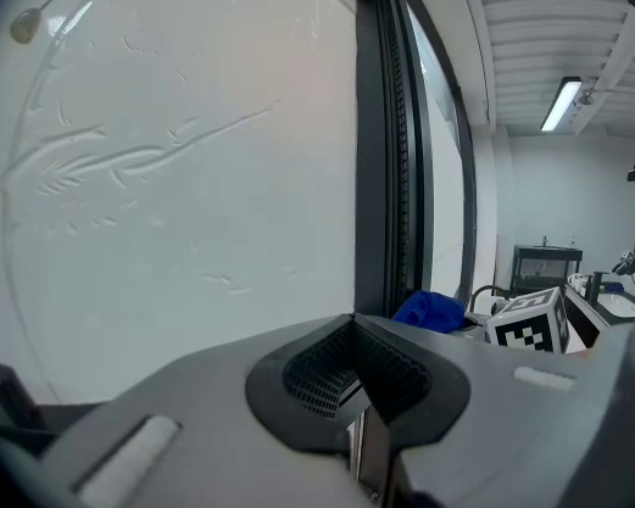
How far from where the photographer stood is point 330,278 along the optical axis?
0.262 metres

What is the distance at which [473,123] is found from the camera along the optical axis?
62.21 inches

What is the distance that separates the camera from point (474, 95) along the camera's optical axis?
1101 millimetres

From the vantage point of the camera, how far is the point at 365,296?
288 mm

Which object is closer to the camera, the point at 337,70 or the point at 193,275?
the point at 193,275

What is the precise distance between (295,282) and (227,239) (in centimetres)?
9.3

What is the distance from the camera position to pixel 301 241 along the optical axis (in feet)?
0.725

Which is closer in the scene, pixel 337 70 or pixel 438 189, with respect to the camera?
pixel 337 70

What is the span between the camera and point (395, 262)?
9.78 inches

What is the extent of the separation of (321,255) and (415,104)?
0.288 m

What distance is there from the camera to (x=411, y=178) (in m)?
0.222

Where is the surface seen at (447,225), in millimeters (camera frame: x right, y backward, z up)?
(775, -920, 152)

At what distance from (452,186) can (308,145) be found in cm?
125.8

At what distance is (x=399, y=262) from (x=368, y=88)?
29.8 cm

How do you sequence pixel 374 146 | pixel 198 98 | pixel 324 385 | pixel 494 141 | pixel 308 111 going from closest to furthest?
1. pixel 324 385
2. pixel 198 98
3. pixel 308 111
4. pixel 374 146
5. pixel 494 141

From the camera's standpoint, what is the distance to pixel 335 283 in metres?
0.269

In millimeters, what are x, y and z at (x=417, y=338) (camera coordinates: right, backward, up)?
(46, -78, -42)

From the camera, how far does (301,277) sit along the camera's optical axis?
0.746 feet

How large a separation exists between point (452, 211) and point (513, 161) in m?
2.413

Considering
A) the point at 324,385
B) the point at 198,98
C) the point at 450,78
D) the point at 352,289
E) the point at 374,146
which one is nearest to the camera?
the point at 324,385

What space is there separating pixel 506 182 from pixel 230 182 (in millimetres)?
3342

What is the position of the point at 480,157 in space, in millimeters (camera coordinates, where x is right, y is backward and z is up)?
(2189, -1675, 1266)

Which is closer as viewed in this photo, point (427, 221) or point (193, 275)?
point (193, 275)
